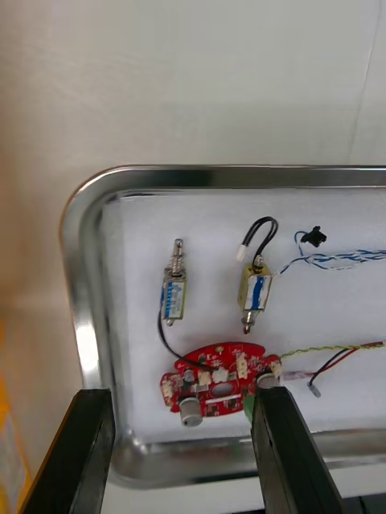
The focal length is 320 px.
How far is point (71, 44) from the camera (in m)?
0.155
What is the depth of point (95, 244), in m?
0.181
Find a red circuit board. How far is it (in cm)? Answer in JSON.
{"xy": [236, 372], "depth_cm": 23.1}
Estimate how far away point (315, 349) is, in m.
0.247
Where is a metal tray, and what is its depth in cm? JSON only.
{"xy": [80, 222], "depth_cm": 16.2}
